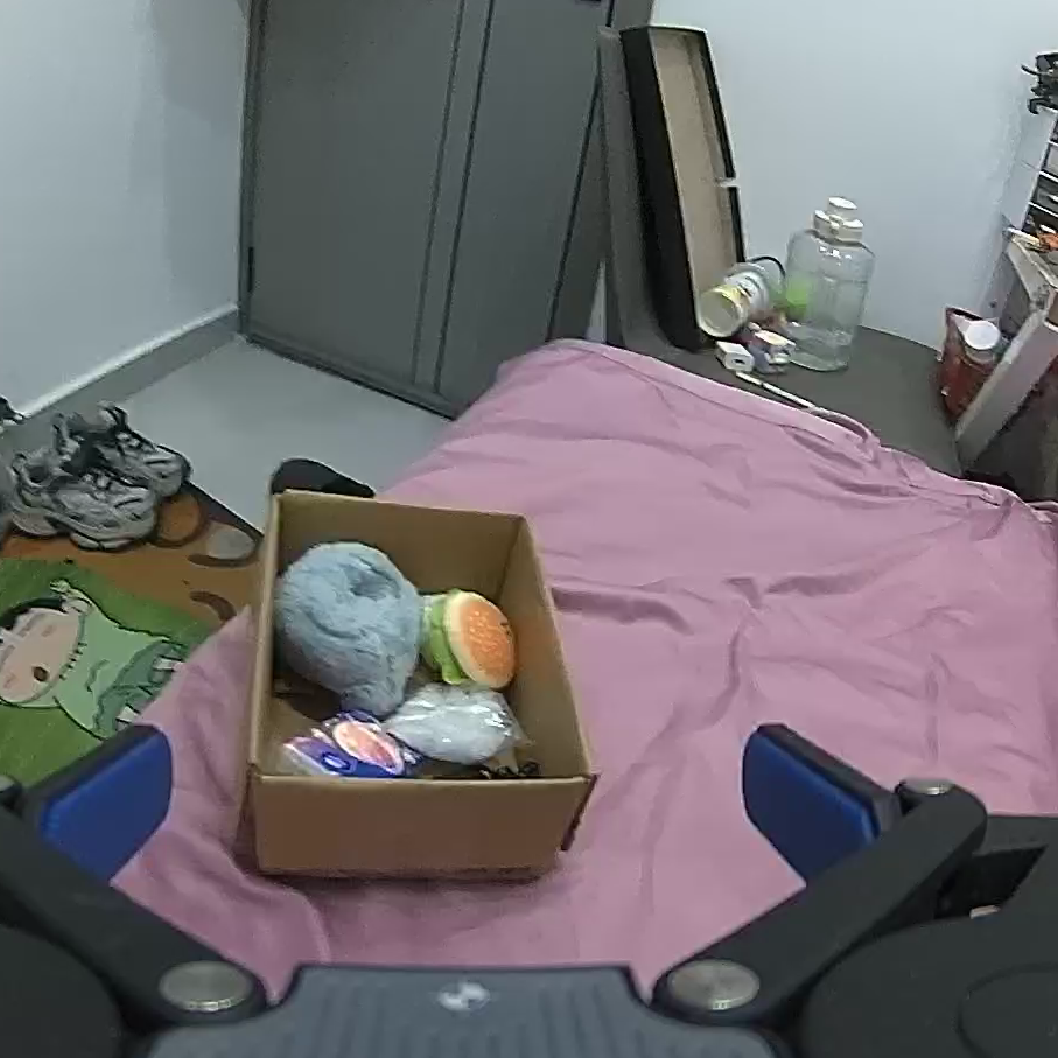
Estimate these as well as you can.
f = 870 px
**Suppose a robot must pull the blue-pink packet at (349,749), not push it, so it ends up further off-centre in the image. Which side of the blue-pink packet at (349,749) should the gripper hold, left or right?**
left

**Suppose the photo is turned upside down. Does the grey door at (448,134) end up nearer the top than the blue-pink packet at (349,749)?**
no

**Which side should I shove the blue-pink packet at (349,749) from, left or right, so it slides out of the frame across the closer side edge?**
right

